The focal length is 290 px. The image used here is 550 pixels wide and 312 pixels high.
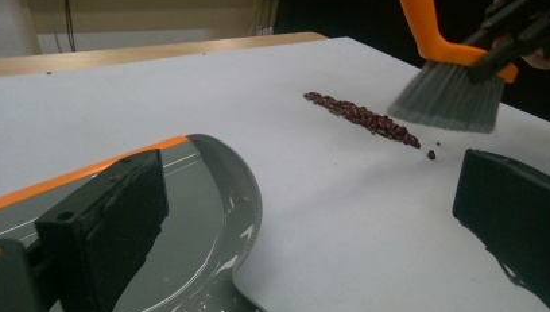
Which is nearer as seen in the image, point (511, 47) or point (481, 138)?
point (511, 47)

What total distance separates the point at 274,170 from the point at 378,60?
0.44 meters

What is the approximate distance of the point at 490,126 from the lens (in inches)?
11.74

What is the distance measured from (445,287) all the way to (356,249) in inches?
2.53

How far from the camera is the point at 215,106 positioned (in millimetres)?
333

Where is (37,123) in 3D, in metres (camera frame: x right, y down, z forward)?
(-0.208, -0.028, 0.257)

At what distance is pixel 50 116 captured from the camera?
268mm

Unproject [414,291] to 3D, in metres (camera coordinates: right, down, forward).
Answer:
(0.093, 0.090, 0.193)

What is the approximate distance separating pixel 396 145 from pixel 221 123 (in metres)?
0.20

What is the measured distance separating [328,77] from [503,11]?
0.23 meters

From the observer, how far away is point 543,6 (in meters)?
0.26

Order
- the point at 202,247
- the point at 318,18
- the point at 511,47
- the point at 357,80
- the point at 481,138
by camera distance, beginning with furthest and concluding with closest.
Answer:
the point at 318,18
the point at 357,80
the point at 481,138
the point at 511,47
the point at 202,247

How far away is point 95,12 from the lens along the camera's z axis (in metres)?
1.27

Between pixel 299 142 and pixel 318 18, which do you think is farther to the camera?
pixel 318 18

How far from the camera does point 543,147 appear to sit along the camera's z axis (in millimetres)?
400

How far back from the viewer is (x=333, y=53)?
1.881 feet

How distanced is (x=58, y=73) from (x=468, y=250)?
0.45 metres

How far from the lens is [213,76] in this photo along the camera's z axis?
39.4 centimetres

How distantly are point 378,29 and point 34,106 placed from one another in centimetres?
105.7

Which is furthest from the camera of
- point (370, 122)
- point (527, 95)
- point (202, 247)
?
point (527, 95)

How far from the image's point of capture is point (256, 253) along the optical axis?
7.71 inches

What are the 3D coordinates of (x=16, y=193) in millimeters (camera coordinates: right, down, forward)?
(-165, 24, 189)

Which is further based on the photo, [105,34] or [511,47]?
[105,34]
